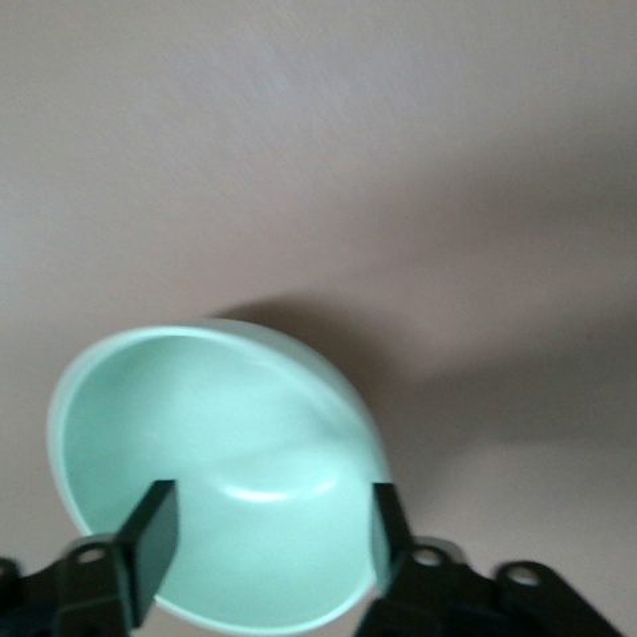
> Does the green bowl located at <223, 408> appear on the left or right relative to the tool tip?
Left.
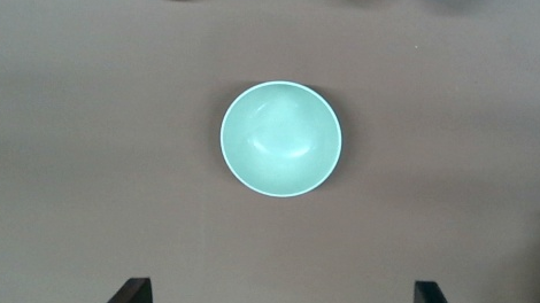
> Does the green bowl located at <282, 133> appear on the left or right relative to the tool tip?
Left.
